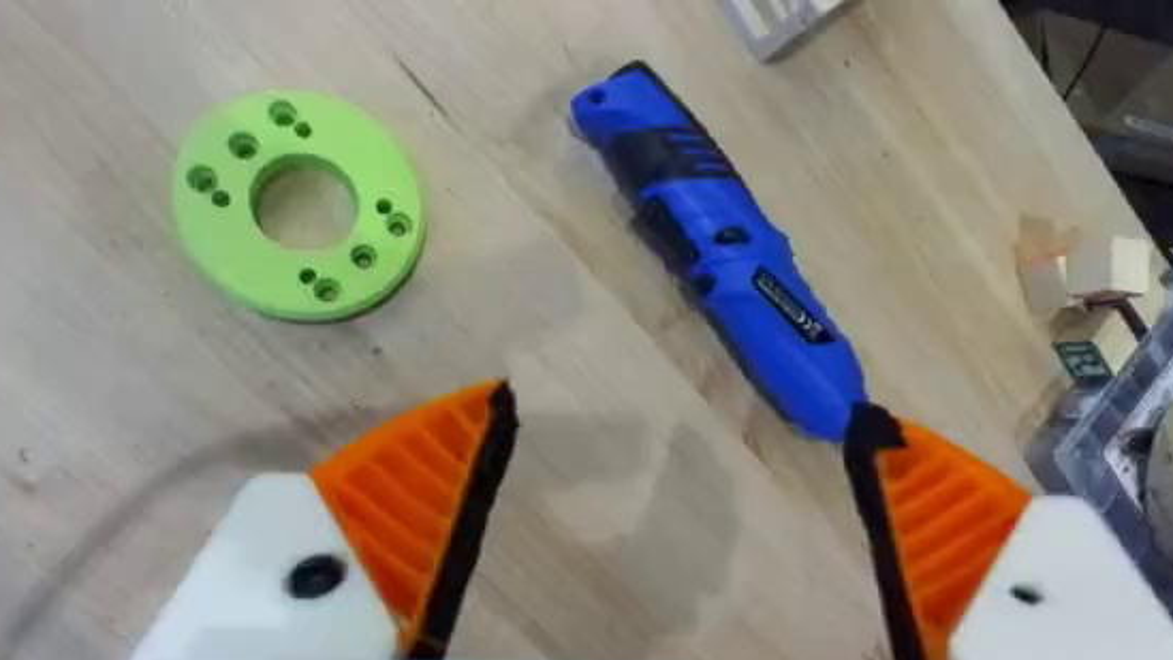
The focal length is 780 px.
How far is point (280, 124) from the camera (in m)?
0.302
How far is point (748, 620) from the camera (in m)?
0.390
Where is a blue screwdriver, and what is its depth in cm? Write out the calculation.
Position in the image: (718, 225)
Opposite edges: (681, 287), (767, 223)
Apparent size = √((767 − 681)² + (287 − 223)²) = 107 px
Actual size ≈ 4.9 cm
Distance = focal length × actual size / apparent size = 780 × 4.9 / 107 = 35.7 cm
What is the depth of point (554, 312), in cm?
35.6
